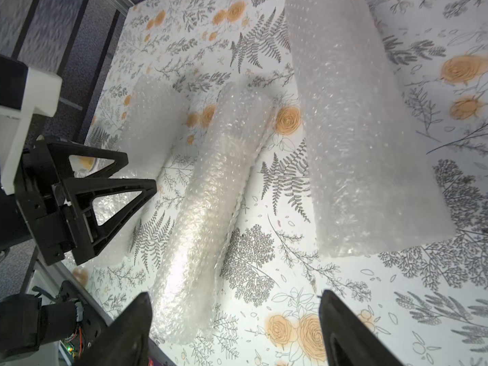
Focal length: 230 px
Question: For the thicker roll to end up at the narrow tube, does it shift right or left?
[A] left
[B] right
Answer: [A] left

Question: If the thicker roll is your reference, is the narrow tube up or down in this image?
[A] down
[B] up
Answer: [A] down

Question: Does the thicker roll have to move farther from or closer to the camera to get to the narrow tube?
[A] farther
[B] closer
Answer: [A] farther

